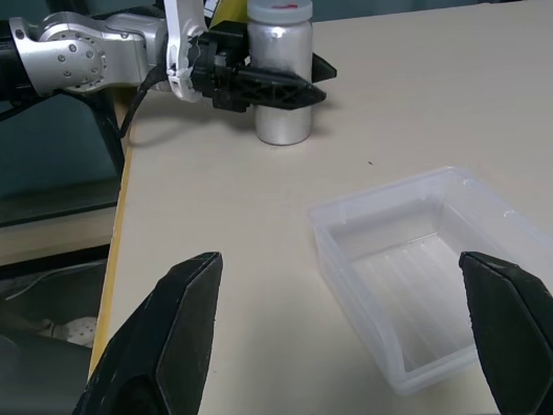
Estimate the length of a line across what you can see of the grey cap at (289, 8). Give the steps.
Real size ≈ 5.1 cm
Edge pixels: (247, 8), (312, 8)
Size in pixels = 312 − 247 = 65 px
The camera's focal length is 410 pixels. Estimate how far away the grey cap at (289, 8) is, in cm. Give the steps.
Distance from the camera = focal length × real size ÷ size in pixels = 410 × 5.1 ÷ 65 = 32.2 cm
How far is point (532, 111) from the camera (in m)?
0.411
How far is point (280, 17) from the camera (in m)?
0.320
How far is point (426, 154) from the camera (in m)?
0.353
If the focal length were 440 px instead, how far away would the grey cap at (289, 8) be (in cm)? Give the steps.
Distance from the camera = focal length × real size ÷ size in pixels = 440 × 5.1 ÷ 65 = 34.5 cm
